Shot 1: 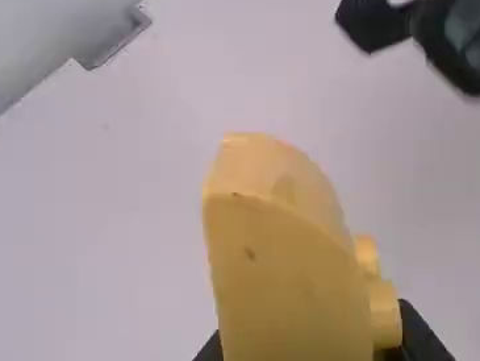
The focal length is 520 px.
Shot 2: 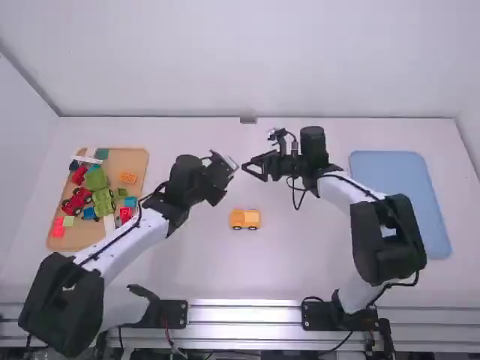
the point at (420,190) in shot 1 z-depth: 288 millimetres.
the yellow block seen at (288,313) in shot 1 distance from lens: 68 millimetres.
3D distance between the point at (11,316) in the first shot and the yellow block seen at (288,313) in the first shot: 313 millimetres.
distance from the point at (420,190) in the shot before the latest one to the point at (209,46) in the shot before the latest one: 200 millimetres.
